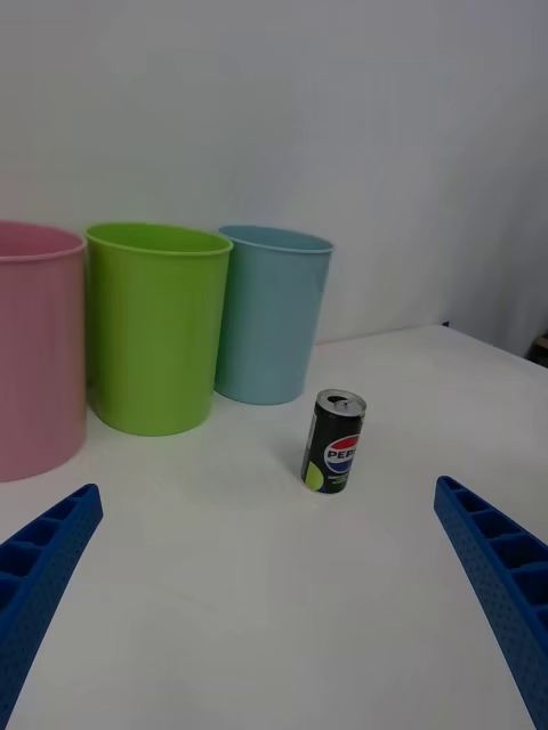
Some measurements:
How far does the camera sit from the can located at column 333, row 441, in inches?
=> 16.8 inches
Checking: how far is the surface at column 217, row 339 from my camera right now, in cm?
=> 51.9 centimeters
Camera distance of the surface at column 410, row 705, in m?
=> 0.291 meters
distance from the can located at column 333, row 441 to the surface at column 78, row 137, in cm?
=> 41.0 centimeters
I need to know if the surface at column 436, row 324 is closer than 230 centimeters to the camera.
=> yes
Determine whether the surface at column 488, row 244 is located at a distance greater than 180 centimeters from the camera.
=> no
